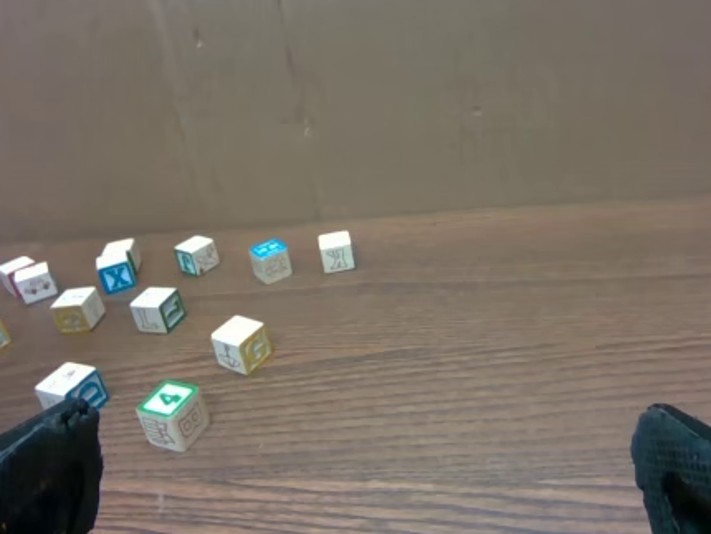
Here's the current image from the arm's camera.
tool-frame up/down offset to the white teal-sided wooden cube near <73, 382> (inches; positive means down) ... 7.1
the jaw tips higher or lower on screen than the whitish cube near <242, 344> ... lower
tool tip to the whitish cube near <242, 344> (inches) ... 12.5
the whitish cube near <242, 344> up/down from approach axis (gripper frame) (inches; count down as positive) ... 6.5
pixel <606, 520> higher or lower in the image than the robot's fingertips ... lower
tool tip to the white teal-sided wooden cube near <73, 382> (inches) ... 14.2
